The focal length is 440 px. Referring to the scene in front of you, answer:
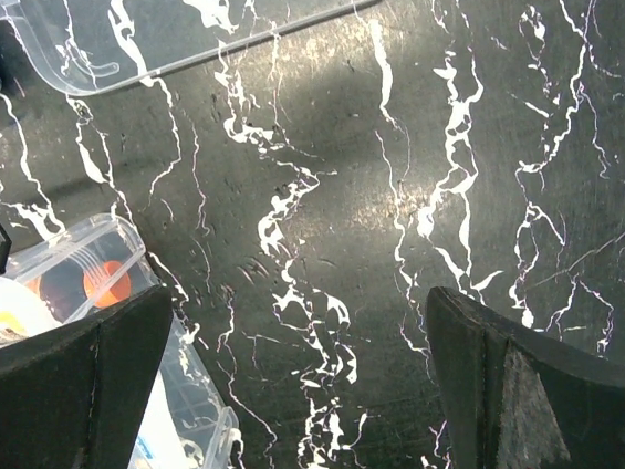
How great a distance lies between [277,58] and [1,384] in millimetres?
237

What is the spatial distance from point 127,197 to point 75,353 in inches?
8.93

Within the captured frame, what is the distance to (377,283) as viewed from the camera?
31.1 centimetres

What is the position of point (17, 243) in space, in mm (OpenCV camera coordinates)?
(-210, 7, 310)

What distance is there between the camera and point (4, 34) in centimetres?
26.5

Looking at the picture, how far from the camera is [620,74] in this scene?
0.850ft

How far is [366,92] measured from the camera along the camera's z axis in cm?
26.8

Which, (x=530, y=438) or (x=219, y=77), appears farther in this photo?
(x=219, y=77)

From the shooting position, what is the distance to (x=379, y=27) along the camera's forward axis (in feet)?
0.840

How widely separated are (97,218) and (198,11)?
5.81 inches

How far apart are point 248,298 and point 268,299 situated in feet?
0.048

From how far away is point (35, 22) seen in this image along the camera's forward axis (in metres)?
0.260

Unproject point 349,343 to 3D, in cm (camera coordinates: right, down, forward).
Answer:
(2.8, 8.3, 32.8)

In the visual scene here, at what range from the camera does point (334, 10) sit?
25.4 centimetres

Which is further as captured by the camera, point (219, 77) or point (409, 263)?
point (409, 263)

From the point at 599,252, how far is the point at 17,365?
0.335 meters

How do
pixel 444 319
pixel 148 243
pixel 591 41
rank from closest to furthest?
pixel 444 319 < pixel 591 41 < pixel 148 243

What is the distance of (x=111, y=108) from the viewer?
0.277 m

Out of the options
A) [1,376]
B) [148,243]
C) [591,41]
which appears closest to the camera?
[1,376]

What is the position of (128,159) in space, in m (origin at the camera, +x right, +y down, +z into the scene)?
(-0.120, -0.049, 0.287)

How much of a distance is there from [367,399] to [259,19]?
0.930 feet

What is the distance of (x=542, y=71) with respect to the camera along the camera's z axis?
260mm

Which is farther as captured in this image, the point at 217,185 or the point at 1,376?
the point at 217,185
